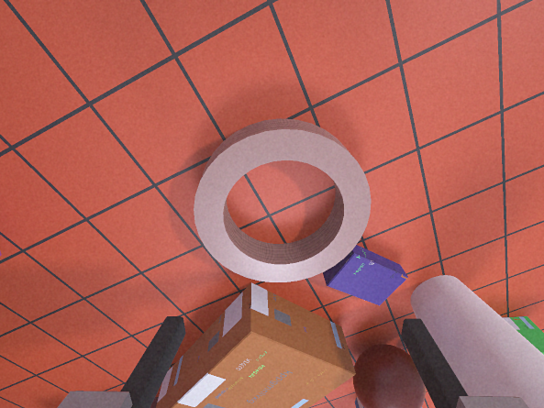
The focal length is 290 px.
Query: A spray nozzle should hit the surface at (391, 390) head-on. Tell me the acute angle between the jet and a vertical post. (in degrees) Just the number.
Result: 52
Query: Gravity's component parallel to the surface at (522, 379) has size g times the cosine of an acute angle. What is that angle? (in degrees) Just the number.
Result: 6
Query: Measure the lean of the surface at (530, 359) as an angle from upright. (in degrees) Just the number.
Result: 6
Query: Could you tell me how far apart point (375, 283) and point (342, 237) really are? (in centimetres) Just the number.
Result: 6
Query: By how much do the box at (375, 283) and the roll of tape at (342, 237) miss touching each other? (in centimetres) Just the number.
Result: 1
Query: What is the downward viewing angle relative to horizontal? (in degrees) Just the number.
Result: 61
